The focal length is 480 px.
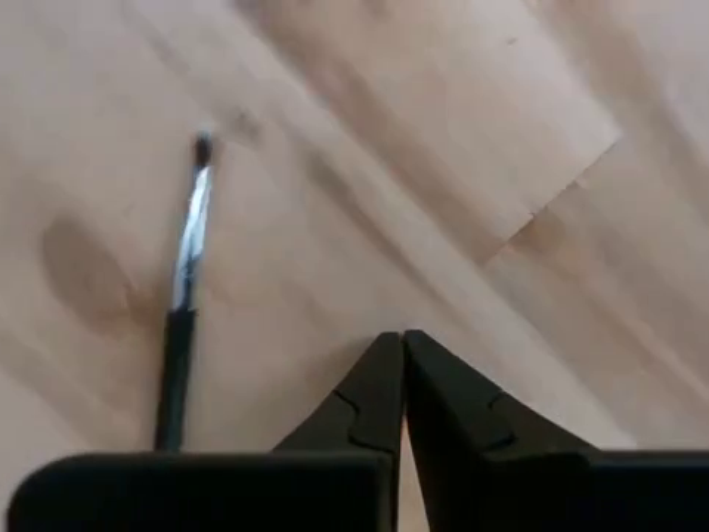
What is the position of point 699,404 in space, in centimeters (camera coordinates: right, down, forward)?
(8.2, 3.3, 11.1)

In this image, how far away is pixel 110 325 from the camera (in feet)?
0.359

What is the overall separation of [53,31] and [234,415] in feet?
0.300

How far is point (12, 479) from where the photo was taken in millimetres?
117

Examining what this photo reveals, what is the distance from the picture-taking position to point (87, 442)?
0.115m

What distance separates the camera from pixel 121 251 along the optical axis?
0.107m

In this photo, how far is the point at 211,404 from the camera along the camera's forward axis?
0.112m

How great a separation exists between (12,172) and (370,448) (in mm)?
99

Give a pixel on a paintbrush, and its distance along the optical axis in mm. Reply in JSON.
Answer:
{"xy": [183, 302], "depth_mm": 107}

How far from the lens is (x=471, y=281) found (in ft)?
0.350

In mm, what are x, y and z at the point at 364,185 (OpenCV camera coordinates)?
(2, -17, 103)

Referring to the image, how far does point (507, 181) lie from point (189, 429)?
0.303 feet

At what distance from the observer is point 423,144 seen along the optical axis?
0.333 ft

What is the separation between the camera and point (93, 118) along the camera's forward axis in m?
0.102

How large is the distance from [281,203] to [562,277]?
6.4cm
